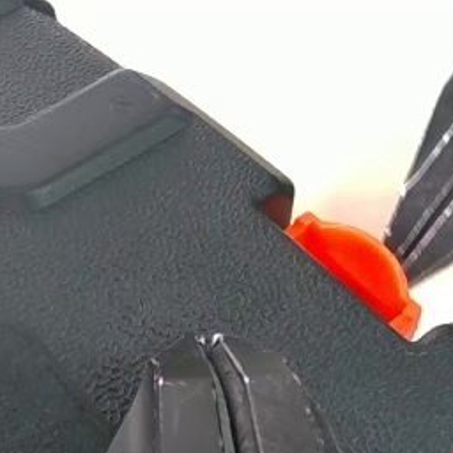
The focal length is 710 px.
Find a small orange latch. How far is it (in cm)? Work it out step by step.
Position in the image: (347, 252)
Opposite edges: (305, 214), (420, 314)
Apparent size = sqrt((420 - 305)**2 + (314 - 214)**2) = 152 px
Physical size ~ 2.8 cm
Depth = focal length * physical size / apparent size = 710 * 2.8 / 152 = 13.1 cm
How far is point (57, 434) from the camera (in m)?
0.100
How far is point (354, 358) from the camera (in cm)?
11.3
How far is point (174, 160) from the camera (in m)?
0.134
